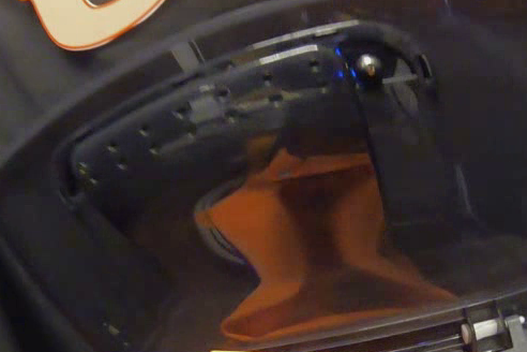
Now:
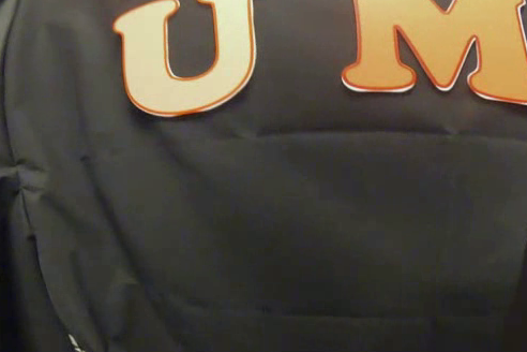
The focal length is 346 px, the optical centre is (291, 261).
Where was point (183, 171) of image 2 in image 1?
[141, 90]
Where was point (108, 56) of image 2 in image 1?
[24, 22]
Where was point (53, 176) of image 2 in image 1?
[9, 153]
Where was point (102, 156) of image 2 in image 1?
[52, 112]
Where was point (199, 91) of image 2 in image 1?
[129, 7]
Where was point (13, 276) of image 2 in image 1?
[7, 270]
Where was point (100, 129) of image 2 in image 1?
[40, 87]
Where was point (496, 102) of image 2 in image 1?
out of view
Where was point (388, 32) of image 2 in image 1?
out of view
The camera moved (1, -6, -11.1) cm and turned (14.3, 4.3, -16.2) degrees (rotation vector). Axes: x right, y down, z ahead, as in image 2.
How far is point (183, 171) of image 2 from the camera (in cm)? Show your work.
Same point in image 1: (141, 90)
Lens distortion: too large to triangulate
Estimated depth ≈ 62.5 cm
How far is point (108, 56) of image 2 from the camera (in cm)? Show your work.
Same point in image 1: (24, 22)
Lens distortion: too large to triangulate
Estimated depth ≈ 52.1 cm
